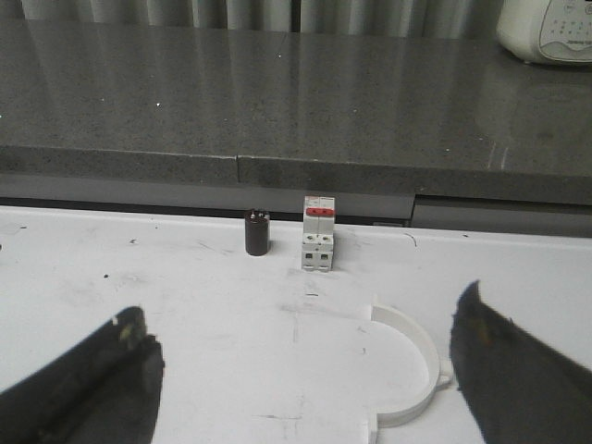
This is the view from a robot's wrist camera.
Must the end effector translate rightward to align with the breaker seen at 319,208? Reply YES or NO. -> YES
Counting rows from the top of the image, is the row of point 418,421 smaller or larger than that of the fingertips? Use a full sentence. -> The row number is larger for point 418,421.
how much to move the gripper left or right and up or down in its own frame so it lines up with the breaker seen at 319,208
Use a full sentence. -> To center the breaker seen at 319,208 on the tool axis, the gripper moves 0.9 inches right and 4.2 inches down.
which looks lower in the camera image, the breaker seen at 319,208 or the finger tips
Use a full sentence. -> The finger tips are lower in the camera image.
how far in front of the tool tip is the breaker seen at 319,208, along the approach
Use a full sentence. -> The gripper's remaining advance to be level with the breaker seen at 319,208 is 15.1 inches.
